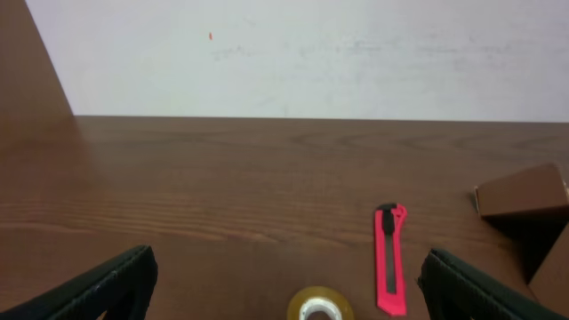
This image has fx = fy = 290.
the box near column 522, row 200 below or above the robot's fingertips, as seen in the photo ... above
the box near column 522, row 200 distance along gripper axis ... 164 mm
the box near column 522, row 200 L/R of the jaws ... right
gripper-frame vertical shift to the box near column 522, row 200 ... 86 mm down
